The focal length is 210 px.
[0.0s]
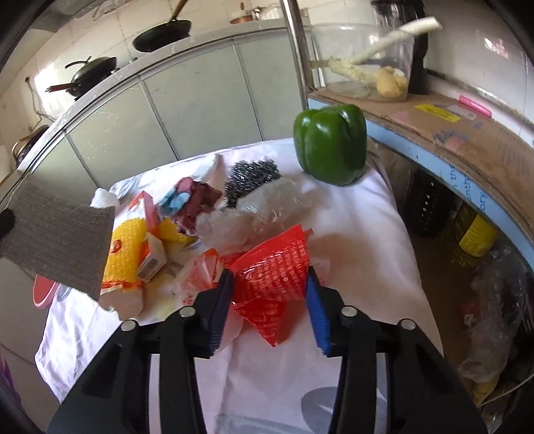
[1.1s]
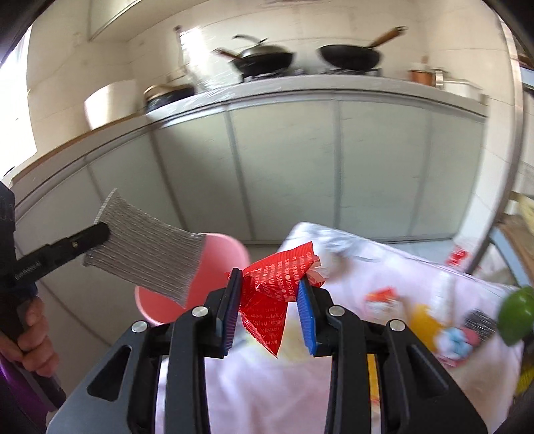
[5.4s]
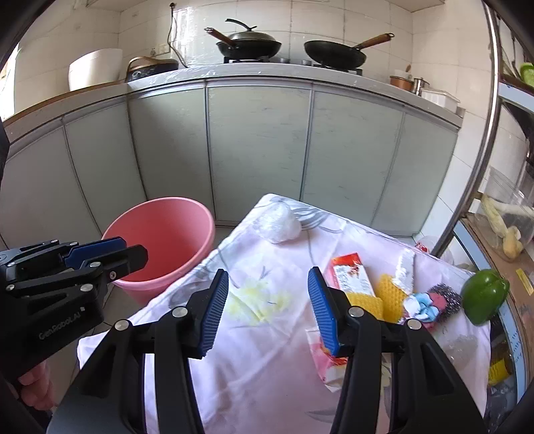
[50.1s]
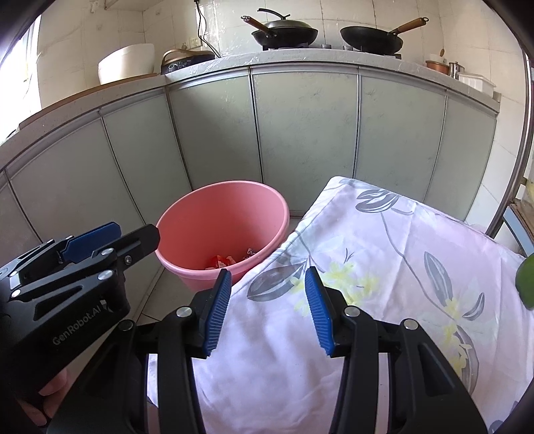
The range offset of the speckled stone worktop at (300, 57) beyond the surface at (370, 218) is 23.4cm.
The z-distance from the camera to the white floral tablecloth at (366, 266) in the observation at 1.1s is 29.5cm.
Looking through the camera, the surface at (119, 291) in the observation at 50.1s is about 6.3cm away.
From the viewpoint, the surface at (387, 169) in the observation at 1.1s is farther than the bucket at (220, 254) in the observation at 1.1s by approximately 27.4cm.
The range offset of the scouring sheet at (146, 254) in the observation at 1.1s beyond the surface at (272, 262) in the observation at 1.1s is 4.9cm.
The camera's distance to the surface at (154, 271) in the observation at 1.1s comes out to 17.4cm.
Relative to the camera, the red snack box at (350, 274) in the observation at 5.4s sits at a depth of 24.3cm.
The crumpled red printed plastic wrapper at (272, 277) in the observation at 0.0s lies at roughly 11.0cm from the camera.
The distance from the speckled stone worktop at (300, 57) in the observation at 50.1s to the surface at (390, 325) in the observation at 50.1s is 75.6cm.
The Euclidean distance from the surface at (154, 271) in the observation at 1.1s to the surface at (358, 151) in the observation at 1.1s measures 74.1cm.
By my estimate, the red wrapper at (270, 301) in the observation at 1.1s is 12.3cm from the camera.
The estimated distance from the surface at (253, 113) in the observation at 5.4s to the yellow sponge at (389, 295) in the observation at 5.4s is 70.8cm.
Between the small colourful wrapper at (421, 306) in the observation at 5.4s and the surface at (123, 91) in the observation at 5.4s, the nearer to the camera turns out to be the small colourful wrapper at (421, 306) in the observation at 5.4s.
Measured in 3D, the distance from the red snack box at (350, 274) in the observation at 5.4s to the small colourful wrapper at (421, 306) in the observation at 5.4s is 10.4cm.
